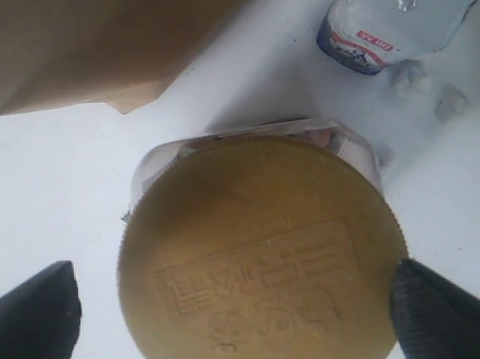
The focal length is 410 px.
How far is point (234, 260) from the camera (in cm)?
11.7
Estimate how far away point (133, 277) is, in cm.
11.8
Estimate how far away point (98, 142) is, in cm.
29.3
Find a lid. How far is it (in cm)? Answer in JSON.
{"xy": [257, 265], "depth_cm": 11.7}
